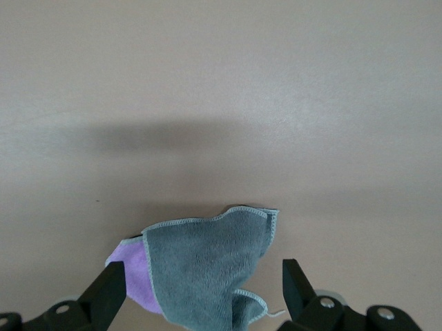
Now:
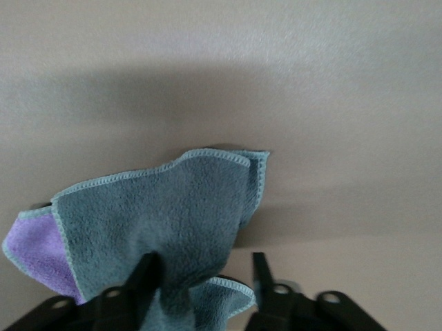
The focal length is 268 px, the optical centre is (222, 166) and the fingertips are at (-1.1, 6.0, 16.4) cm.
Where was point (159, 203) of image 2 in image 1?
[213, 239]
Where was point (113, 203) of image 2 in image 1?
[181, 237]
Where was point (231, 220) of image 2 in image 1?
[258, 249]
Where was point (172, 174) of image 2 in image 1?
[221, 222]
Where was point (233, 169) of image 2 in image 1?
[257, 219]
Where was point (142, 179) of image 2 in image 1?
[201, 223]
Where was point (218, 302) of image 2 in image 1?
[245, 308]
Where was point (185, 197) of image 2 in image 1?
[232, 234]
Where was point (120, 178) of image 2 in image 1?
[187, 222]
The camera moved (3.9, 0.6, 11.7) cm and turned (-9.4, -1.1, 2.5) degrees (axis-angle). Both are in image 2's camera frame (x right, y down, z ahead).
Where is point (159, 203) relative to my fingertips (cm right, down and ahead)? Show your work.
In image 1: (213, 239)
Lens distortion: small
Without the rotation = (213, 239) rotated by (9.4, 1.1, -2.5) degrees = (221, 194)
Shift in x = 221 − 159 = 62 px
Pixels from centre = 221 − 222 = -1 px
Depth = (focal length × move right − pixels from centre × move ahead) ÷ shift = (268 × 3.9 − (-1) × 11.7) ÷ 62 = (1045.2 − (-11.7)) ÷ 62 = 1056.9 ÷ 62 = 17.0 cm
Right of the camera = (x − centre x) × depth ÷ focal length = (159 − 222) × 17.0 ÷ 268 = -4.0 cm
Down from the camera = (y − centre y) × depth ÷ focal length = (203 − 166) × 17.0 ÷ 268 = 2.3 cm
Offset = (right, down, depth) − fingertips = (-4.0, 2.3, 17.0) − (-1.1, 6.0, 16.4) = (-2.9, -3.7, 0.6) cm
Would the fingertips close on that exact spot? no
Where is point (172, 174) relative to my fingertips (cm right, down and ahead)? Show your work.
In image 1: (221, 222)
Lens distortion: small
Without the rotation = (221, 222) rotated by (9.4, 1.1, -2.5) degrees = (228, 177)
Shift in x = 228 − 172 = 56 px
Pixels from centre = 228 − 222 = 6 px
Depth = (focal length × move right − pixels from centre × move ahead) ÷ shift = (268 × 3.9 − 6 × 11.7) ÷ 56 = (1045.2 − 70.2) ÷ 56 = 975 ÷ 56 = 17.4 cm
Right of the camera = (x − centre x) × depth ÷ focal length = (172 − 222) × 17.4 ÷ 268 = -3.2 cm
Down from the camera = (y − centre y) × depth ÷ focal length = (174 − 166) × 17.4 ÷ 268 = 0.5 cm
Offset = (right, down, depth) − fingertips = (-3.2, 0.5, 17.4) − (-1.1, 6.0, 16.4) = (-2.1, -5.5, 1.0) cm
Would the fingertips close on that exact spot? no
